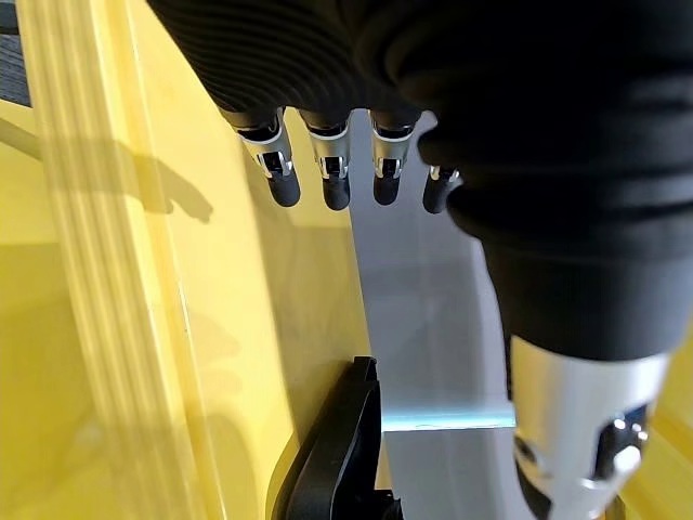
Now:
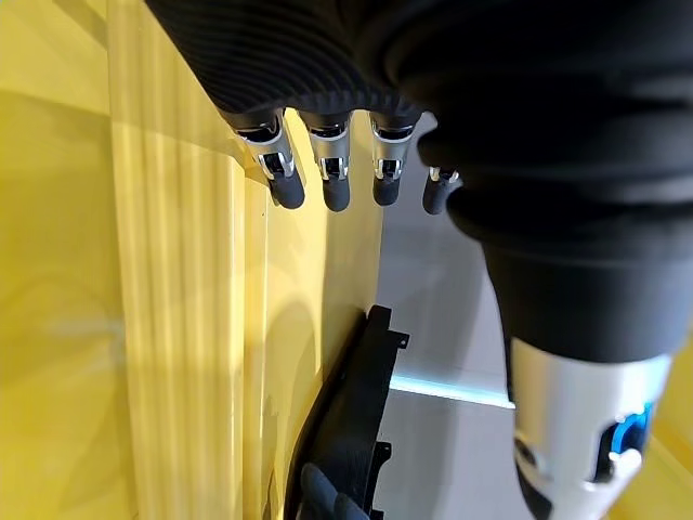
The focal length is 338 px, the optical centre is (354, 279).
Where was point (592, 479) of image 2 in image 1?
on the gripper
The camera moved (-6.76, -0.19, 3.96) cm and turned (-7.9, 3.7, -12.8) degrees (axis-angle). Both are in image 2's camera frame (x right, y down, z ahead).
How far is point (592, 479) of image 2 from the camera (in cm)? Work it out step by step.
Same point in image 1: it moves with the camera, so can't triangulate
Depth ≈ 6.1 cm
